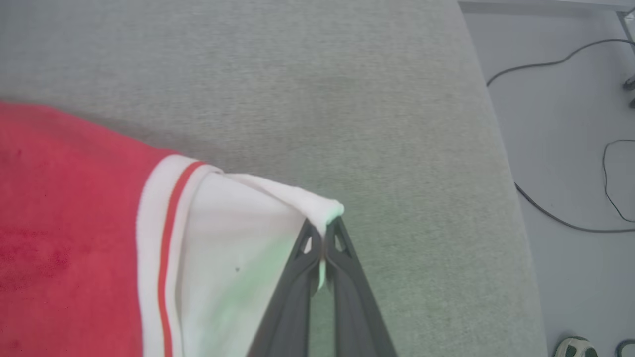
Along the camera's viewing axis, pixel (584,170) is 655 millimeters out.
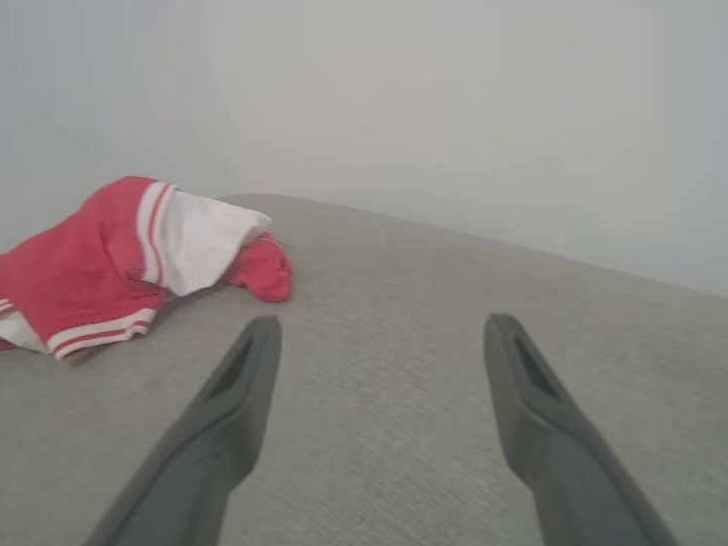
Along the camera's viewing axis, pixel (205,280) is 381 millimeters out.
